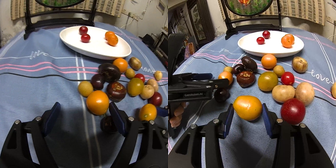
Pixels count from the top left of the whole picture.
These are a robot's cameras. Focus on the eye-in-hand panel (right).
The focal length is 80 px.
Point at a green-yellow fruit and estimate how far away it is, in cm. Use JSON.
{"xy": [267, 81], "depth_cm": 14.1}
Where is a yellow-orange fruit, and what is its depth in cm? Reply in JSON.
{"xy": [247, 109], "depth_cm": 9.9}
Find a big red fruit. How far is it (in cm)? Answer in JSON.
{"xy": [293, 111], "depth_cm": 9.5}
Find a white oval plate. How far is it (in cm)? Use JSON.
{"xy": [270, 48], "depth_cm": 26.1}
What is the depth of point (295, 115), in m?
0.091
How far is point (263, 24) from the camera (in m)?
0.368
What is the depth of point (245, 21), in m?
0.379
